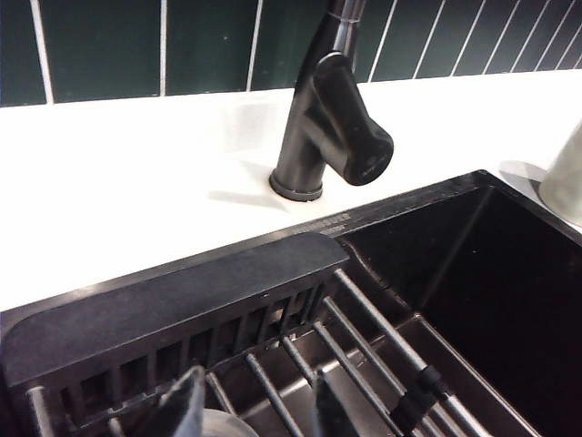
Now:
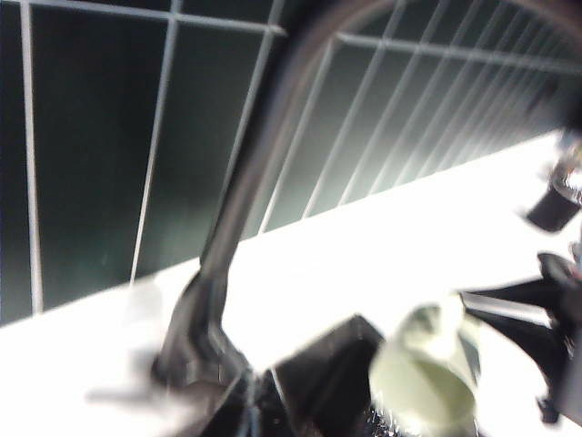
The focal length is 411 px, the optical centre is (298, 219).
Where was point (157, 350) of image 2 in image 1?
[272, 170]
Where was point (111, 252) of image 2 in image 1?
[230, 34]
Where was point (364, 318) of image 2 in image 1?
[488, 175]
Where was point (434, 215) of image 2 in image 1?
[553, 115]
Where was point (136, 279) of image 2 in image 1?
[252, 89]
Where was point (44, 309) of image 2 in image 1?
[166, 93]
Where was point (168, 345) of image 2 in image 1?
[288, 137]
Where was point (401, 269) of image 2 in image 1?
[523, 149]
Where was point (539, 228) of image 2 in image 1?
out of view
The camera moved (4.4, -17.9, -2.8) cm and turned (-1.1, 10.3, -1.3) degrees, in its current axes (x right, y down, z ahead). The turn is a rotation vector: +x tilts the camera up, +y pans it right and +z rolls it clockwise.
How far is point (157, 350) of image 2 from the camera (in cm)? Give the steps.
Same point in image 1: (272, 170)
Lens distortion: small
Corrected for the turn = (272, 170) rotated by (1.1, -10.3, 1.3) degrees = (197, 159)
Shift in y = 159 - 350 = -191 px
Pixels from centre = 159 - 219 = -60 px
Depth = (focal length * move down - pixels from centre * move ahead) / shift = (411 * (-17.9) - (-60) * (-2.8)) / (-191) = (-7356.9 - 168) / (-191) = -7524.9 / (-191) = 39.4 cm
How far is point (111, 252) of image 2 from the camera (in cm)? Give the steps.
Same point in image 1: (230, 34)
Lens distortion: small
Corrected for the turn = (230, 34) rotated by (1.1, -10.3, 1.3) degrees = (155, 13)
Shift in y = 13 - 252 = -239 px
Pixels from centre = 13 - 219 = -206 px
Depth = (focal length * move down - pixels from centre * move ahead) / shift = (411 * (-17.9) - (-206) * (-2.8)) / (-239) = (-7356.9 - 576.8) / (-239) = -7933.7 / (-239) = 33.2 cm
